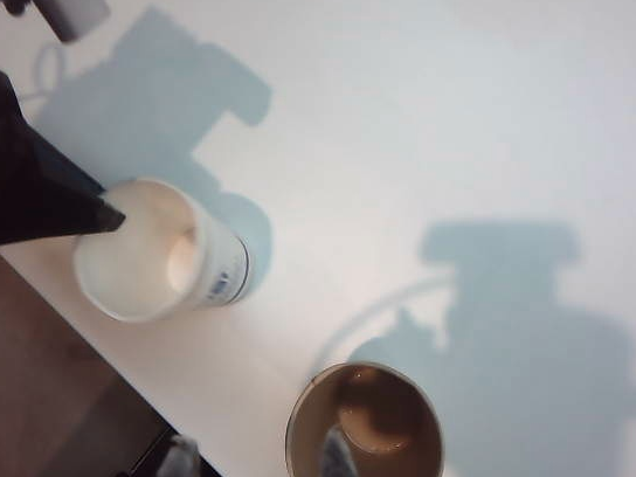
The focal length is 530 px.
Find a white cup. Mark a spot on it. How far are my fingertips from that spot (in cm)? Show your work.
Where the fingertips would meet: at (262, 441), depth ≈ 9.6 cm
White cup: at (171, 258), depth ≈ 36.7 cm
Forward = object depth - fingertip depth = 36.7 - 9.6 = 27.1 cm
Right of the fingertips ≈ -8.8 cm
Down from the fingertips ≈ -2.0 cm
Straight-line distance = sqrt(forward^2 + right^2 + down^2) = sqrt(27.1^2 + (-8.8)^2 + (-2.0)^2) = 28.6 cm
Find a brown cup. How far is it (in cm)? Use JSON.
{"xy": [384, 414], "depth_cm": 32.8}
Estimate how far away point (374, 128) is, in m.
0.37
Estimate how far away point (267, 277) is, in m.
0.37
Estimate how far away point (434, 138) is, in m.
0.36
